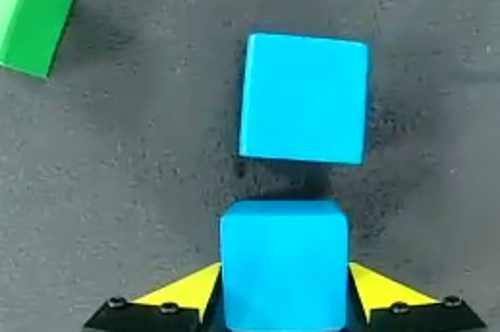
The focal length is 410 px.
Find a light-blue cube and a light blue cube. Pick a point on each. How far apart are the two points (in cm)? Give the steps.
Light-blue cube: at (280, 246), depth ≈ 8.9 cm
Light blue cube: at (307, 85), depth ≈ 9.7 cm
Gap in the image plane ≈ 3.7 cm
Depth gap = 9.7 - 8.9 = 0.8 cm
Distance = √(gap in the image plane² + depth gap²) = √(3.7² + 0.8²) = 3.8 cm
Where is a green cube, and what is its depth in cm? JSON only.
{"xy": [10, 10], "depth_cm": 9.2}
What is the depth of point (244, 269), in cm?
8.8
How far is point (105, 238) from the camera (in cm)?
11.9
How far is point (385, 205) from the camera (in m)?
0.126
